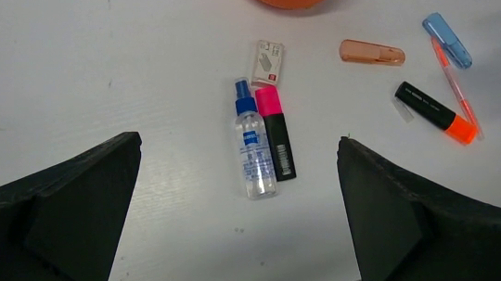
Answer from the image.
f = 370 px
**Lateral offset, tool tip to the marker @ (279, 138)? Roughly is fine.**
36 mm right

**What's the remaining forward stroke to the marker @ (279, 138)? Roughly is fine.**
Approx. 141 mm

